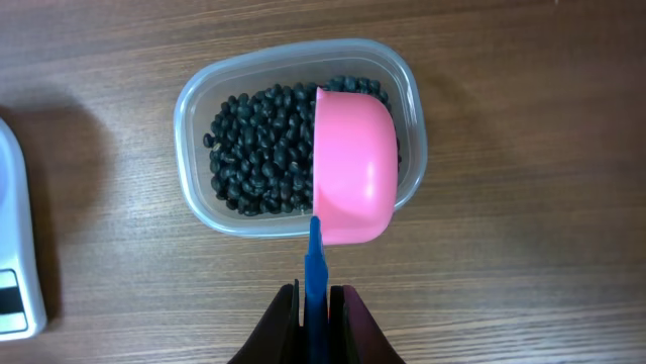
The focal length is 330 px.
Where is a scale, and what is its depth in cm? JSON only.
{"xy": [23, 316], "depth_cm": 27.6}
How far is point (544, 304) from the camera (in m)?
0.266
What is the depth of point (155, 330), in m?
0.287
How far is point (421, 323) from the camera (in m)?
0.272
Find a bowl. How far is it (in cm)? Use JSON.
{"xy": [310, 61], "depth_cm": 21.7}
